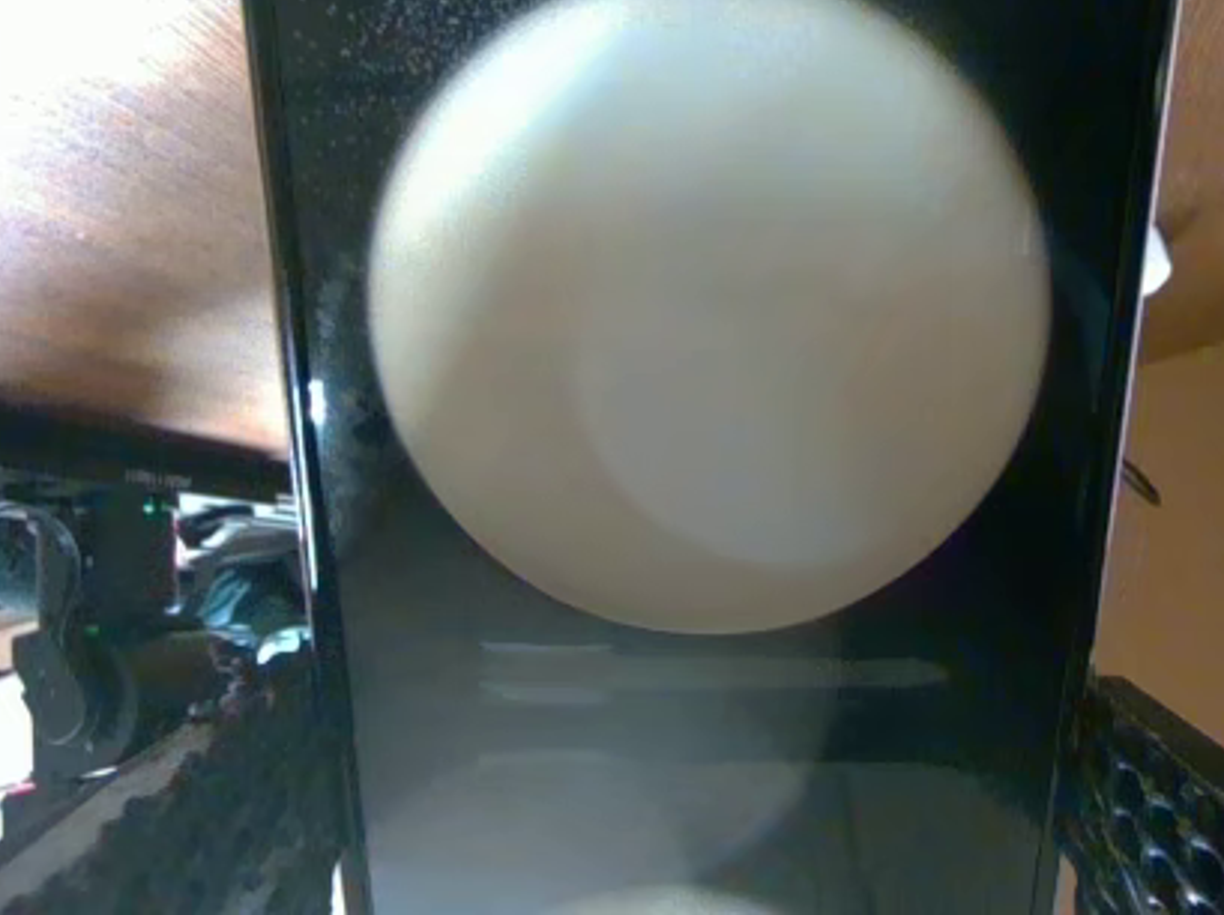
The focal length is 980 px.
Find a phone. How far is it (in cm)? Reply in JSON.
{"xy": [603, 763], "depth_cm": 9.4}
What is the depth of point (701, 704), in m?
0.09
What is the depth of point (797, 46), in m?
0.07
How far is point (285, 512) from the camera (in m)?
0.61
